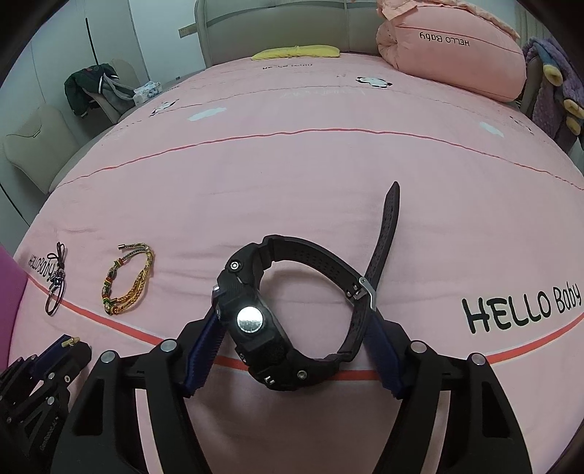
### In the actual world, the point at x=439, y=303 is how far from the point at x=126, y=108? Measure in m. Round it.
1.55 metres

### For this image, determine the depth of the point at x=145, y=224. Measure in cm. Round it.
17 centimetres

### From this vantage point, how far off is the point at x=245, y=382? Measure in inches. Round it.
4 inches

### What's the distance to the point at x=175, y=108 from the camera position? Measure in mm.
437 millimetres

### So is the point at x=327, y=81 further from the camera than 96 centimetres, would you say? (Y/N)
N

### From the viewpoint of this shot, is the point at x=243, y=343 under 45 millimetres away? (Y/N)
N

